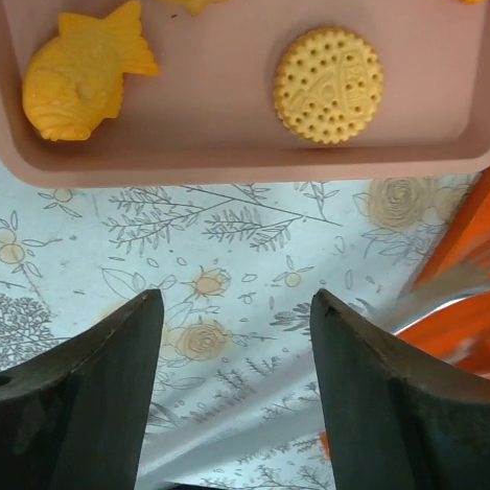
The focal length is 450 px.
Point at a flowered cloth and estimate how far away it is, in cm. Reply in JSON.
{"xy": [105, 251], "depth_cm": 23.7}
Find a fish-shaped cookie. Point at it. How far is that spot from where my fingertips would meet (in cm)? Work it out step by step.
Where the fingertips would meet: at (234, 300), depth ~ 14.9 cm
Fish-shaped cookie: at (83, 73), depth ~ 17.3 cm
Ahead = object depth - fingertip depth = 17.3 - 14.9 = 2.4 cm
Right of the fingertips ~ -5.9 cm
Down from the fingertips ~ -8.4 cm
Distance = sqrt(ahead**2 + right**2 + down**2) = sqrt(2.4**2 + (-5.9)**2 + (-8.4)**2) = 10.5 cm
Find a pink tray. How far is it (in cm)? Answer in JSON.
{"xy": [208, 105], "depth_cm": 20.1}
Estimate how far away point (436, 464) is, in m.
0.057
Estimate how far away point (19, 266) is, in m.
0.232
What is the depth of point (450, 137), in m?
0.224
